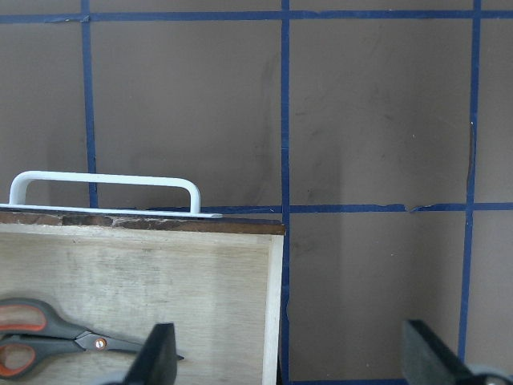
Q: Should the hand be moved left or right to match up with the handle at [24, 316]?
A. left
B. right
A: A.
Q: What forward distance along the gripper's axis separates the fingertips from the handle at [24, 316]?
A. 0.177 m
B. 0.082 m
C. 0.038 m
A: A.
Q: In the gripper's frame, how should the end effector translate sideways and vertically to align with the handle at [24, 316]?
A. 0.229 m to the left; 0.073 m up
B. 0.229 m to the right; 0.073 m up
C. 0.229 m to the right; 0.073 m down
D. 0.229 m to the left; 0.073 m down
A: D.
